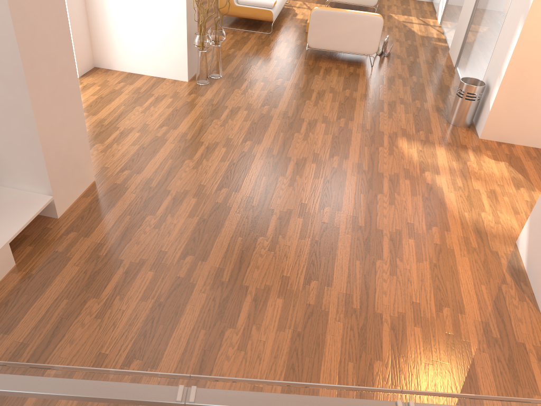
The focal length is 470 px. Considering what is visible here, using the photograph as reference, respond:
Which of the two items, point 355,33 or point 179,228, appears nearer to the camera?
point 179,228

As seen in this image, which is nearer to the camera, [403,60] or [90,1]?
[90,1]

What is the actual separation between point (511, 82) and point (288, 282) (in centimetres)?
304

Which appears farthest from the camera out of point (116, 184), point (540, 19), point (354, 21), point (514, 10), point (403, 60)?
point (403, 60)

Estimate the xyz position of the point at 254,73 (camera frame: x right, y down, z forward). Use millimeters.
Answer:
(-194, -1562, 5644)

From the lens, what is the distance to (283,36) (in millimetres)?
6919

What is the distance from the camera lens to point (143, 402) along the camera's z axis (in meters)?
1.39

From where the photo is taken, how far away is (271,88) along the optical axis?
5305 millimetres

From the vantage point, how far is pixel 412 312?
2762mm

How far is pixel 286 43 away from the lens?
667 cm

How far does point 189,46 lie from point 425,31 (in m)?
4.53

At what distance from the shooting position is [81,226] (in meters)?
3.14

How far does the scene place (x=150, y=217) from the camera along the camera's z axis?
10.7 feet

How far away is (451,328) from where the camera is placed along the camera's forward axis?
2690 mm

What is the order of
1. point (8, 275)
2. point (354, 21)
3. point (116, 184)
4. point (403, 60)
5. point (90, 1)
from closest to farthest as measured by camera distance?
point (8, 275)
point (116, 184)
point (90, 1)
point (354, 21)
point (403, 60)

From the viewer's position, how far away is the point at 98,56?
5312mm

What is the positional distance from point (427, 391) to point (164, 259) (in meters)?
1.88

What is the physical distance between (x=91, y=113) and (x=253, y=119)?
5.07 feet

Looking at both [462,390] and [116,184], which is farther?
[116,184]

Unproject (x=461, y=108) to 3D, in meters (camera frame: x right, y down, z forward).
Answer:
(1.95, -0.96, 4.79)

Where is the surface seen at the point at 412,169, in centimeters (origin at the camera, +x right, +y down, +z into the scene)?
(124, -29, 410)

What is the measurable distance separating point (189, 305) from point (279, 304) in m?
0.52

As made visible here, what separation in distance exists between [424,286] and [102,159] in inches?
104
